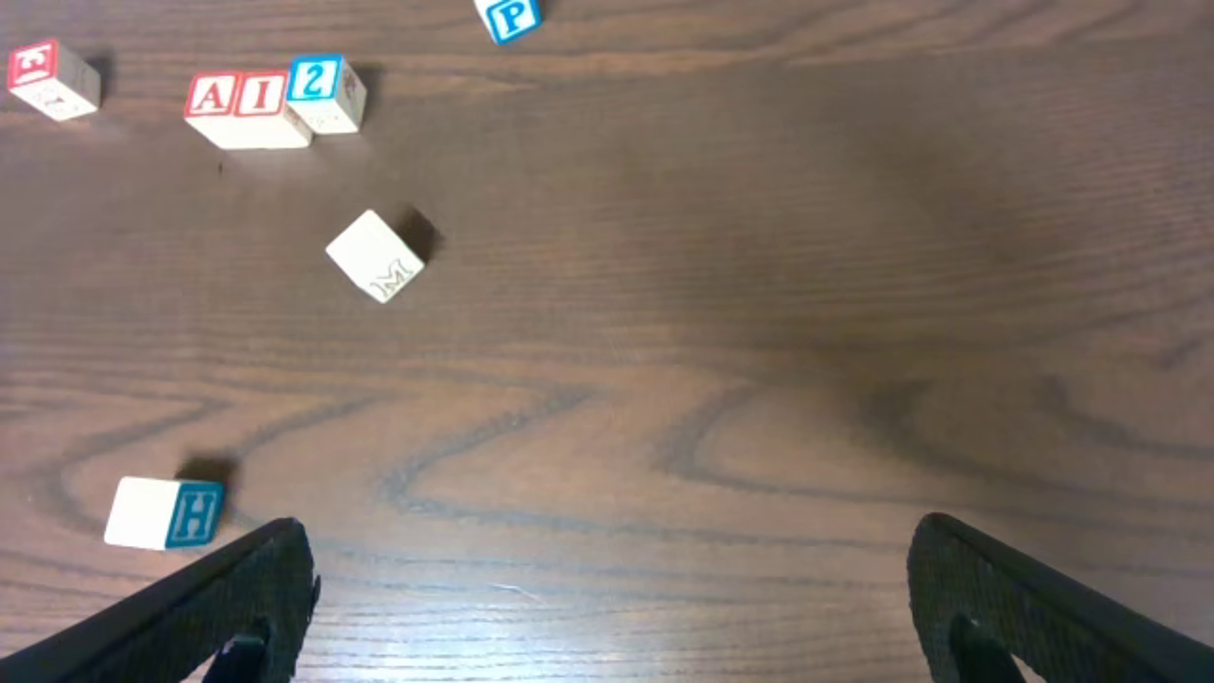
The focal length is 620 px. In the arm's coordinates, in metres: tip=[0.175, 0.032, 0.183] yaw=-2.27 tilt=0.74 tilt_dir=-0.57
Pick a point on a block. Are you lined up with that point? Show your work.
Block: pixel (165, 509)
Where the gripper would land if lowered straight down: (653, 543)
Error right in the picture: about -0.222 m
Error up in the picture: about 0.013 m
Picture right, in the arm's axes = (cos(yaw), sin(yaw)) = (cos(-2.27), sin(-2.27)) = (-0.644, -0.765)
Picture up, in the arm's axes = (-sin(yaw), cos(yaw)) = (0.765, -0.644)
Move = error right * picture right + error up * picture up = -0.222 * (-0.644, -0.765) + 0.013 * (0.765, -0.644) = (0.153, 0.161) m
New position = tip + move = (0.175, 0.032) + (0.153, 0.161) = (0.328, 0.193) m
Distance to move = sqrt(0.153^2 + 0.161^2) = 0.222 m
Lined up (within 0.02 m)? 0.222 >= 0.02, so no
